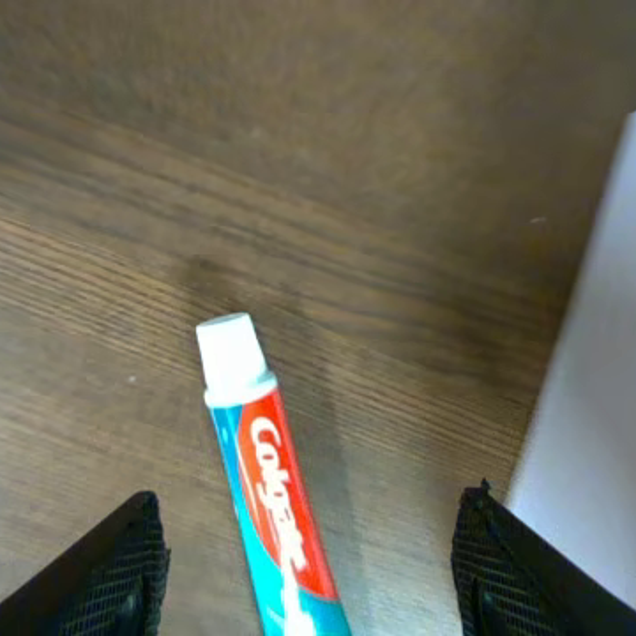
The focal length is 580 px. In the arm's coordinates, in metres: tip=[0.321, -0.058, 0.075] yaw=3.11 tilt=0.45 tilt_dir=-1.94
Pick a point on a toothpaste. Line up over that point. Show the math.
Toothpaste: pixel (295, 589)
Where the gripper would land: (274, 432)
Offset right in the picture ≈ 0.006 m
Offset up in the picture ≈ -0.045 m
Picture right, in the arm's axes = (cos(yaw), sin(yaw)) = (cos(3.11), sin(3.11)) = (-1.000, 0.032)
Picture up, in the arm's axes = (-sin(yaw), cos(yaw)) = (-0.032, -1.000)
Move = offset right × picture right + offset up × picture up = 0.006 × (-1.000, 0.032) + (-0.045) × (-0.032, -1.000) = (-0.005, 0.045) m
Target = tip + move = (0.321, -0.058) + (-0.005, 0.045) = (0.316, -0.013) m
Length of the move = √((-0.005)² + 0.045²) = 0.045 m
Lined up already (within 0.02 m)? 0.045 ≥ 0.02, so no
